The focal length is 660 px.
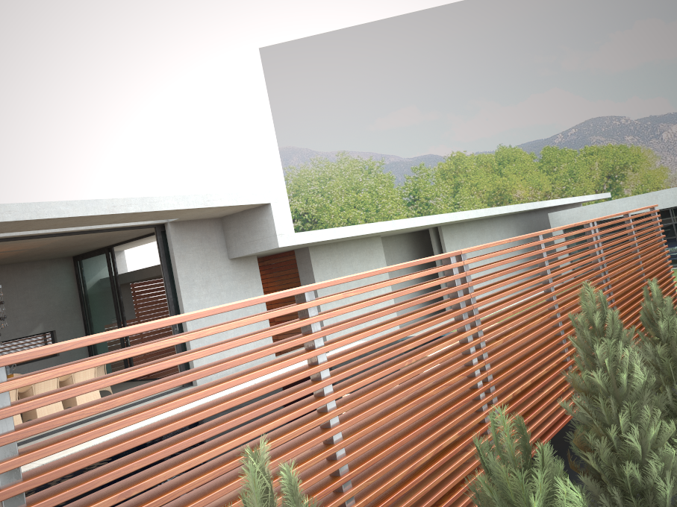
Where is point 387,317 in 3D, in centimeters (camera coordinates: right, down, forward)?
(137, 177, 1863)

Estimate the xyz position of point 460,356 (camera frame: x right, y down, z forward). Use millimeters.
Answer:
(914, 764, 5020)

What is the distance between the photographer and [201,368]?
3.03 metres

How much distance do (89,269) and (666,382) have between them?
13561 mm

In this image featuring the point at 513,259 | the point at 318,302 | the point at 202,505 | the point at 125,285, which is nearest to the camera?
the point at 202,505

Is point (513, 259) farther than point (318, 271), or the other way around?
point (318, 271)

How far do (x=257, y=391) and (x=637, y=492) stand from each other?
328 cm

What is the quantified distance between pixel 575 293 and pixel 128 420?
5.46 m

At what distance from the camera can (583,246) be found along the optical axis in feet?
24.5

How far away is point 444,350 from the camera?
4867 millimetres

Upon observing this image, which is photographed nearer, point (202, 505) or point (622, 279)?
point (202, 505)

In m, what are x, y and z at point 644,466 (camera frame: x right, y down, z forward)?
(2.11, 1.46, 4.70)

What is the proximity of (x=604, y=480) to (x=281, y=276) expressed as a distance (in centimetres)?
1300

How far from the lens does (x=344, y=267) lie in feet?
57.1

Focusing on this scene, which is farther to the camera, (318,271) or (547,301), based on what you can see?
(318,271)

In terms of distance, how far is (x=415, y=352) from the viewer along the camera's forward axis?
4.51 meters

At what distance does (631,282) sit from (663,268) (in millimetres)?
2209

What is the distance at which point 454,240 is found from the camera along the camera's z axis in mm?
22561

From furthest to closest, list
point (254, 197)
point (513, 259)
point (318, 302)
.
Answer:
point (254, 197), point (513, 259), point (318, 302)

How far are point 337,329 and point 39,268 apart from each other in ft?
46.2

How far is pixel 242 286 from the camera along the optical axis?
14.4m

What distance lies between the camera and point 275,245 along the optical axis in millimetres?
13359

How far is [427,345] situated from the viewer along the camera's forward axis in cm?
470
